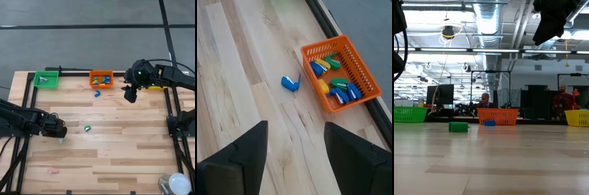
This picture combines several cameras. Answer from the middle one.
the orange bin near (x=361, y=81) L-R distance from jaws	right by 16 centimeters
